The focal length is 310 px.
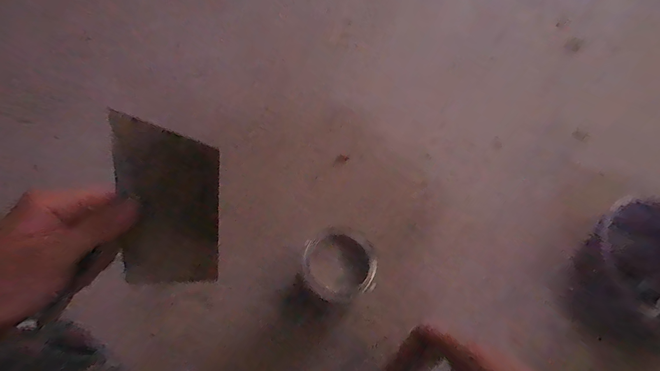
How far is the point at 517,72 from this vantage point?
3.677 feet

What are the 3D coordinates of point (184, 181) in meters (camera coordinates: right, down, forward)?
(-0.114, -0.003, 0.245)

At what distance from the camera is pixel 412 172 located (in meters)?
0.926

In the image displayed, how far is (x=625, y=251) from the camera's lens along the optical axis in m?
0.798

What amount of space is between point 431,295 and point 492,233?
0.278m

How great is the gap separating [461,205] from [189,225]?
822mm

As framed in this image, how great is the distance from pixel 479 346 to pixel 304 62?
3.363 feet

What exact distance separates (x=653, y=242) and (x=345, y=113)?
2.877 ft

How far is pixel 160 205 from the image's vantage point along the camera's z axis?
0.246 metres

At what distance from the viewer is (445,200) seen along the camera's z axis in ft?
2.972

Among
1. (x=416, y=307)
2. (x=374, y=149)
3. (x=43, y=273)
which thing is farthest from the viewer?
(x=374, y=149)

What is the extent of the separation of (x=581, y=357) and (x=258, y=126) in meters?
1.085

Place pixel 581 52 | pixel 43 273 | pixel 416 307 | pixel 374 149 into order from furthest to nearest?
pixel 581 52 > pixel 374 149 > pixel 416 307 > pixel 43 273

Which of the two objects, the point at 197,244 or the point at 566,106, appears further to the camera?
the point at 566,106

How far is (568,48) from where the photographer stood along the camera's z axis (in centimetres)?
121.2

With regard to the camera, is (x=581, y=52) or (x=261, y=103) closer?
(x=261, y=103)

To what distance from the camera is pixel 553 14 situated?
1334 mm

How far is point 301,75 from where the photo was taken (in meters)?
1.118

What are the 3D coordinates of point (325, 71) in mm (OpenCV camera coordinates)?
(-16, -415, 1139)

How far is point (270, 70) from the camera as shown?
43.66 inches

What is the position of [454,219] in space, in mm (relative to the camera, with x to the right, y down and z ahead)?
(353, 96, 885)

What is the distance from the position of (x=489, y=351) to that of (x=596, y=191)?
58.8 centimetres
